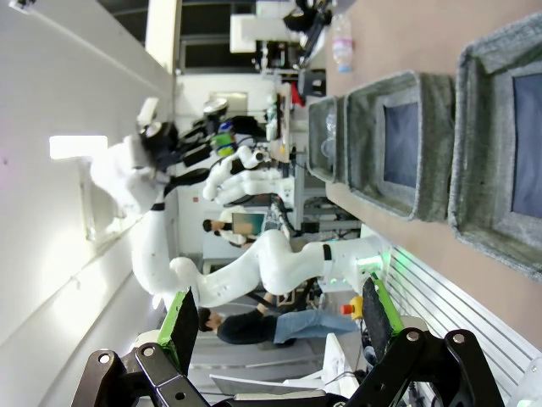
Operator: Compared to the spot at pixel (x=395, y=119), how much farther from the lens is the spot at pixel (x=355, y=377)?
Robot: 0.331 m farther.
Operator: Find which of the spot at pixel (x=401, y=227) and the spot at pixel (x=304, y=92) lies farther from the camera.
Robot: The spot at pixel (x=304, y=92) is farther.
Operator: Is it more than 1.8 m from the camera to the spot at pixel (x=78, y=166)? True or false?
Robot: true
